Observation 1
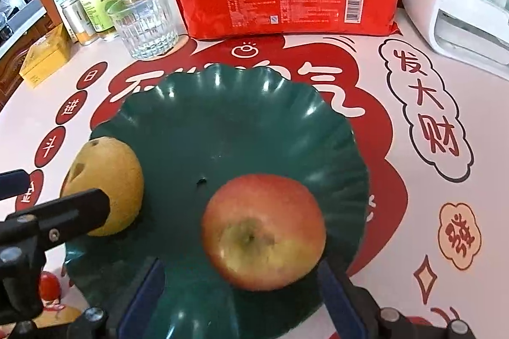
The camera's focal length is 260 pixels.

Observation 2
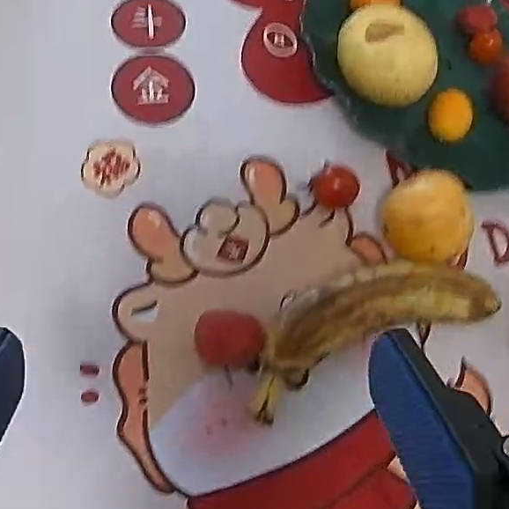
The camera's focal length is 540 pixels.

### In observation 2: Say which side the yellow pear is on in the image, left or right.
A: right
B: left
A

